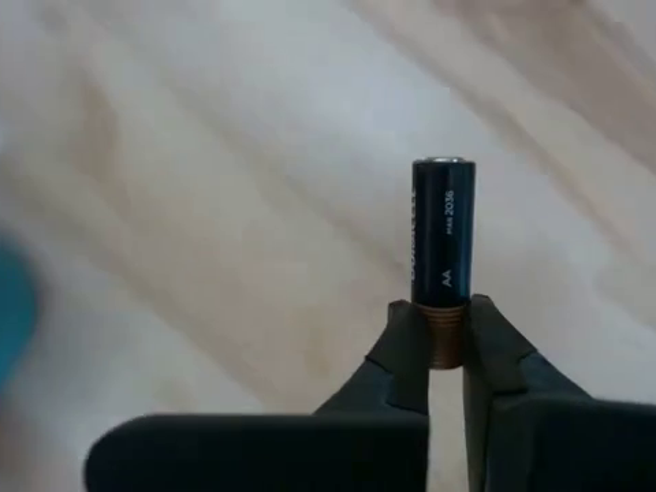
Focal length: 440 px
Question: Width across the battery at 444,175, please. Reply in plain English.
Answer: My estimate is 0.5 inches.

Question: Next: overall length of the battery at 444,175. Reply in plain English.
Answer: It's about 1.7 inches long.

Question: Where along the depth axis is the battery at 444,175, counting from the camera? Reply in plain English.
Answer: I'd say 3.6 inches.

